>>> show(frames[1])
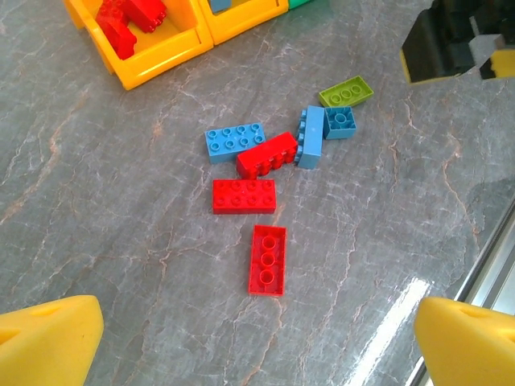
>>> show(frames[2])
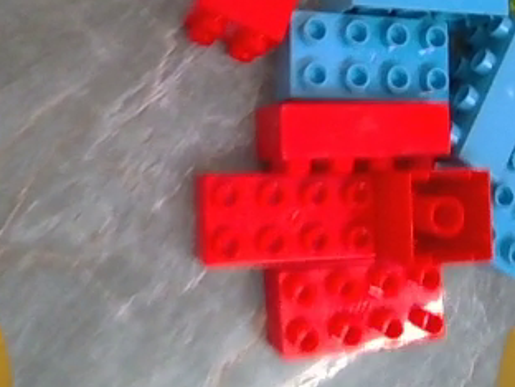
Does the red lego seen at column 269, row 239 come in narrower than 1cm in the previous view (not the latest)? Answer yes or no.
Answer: no
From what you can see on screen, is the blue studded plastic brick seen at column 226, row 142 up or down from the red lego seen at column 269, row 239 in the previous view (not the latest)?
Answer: up
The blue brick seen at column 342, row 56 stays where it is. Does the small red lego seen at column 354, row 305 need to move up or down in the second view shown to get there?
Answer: up
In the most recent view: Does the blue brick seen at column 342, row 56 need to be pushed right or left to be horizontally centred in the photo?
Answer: left
